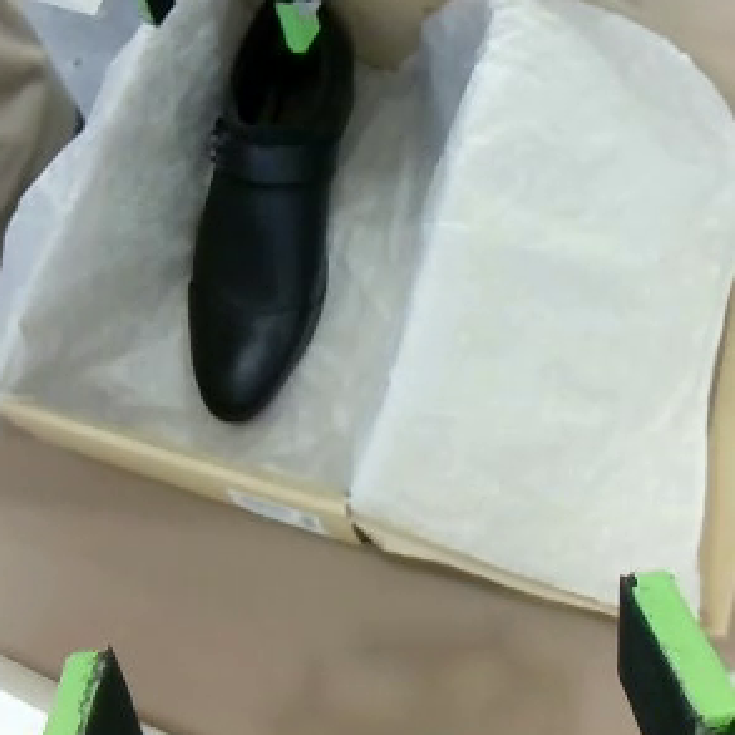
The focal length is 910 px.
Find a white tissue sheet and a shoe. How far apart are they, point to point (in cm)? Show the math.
White tissue sheet: pixel (535, 445), depth ≈ 45.5 cm
Shoe: pixel (257, 294), depth ≈ 54.1 cm
Offset in the image plane ≈ 16.7 cm
Depth offset = 54.1 - 45.5 = 8.6 cm
Total distance = √(offset in the image plane² + depth offset²) = √(16.7² + 8.6²) = 18.8 cm
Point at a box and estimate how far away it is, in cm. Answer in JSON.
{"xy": [385, 1], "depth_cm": 56.5}
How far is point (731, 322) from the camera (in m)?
0.525
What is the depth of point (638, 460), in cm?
48.3
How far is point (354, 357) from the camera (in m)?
0.566
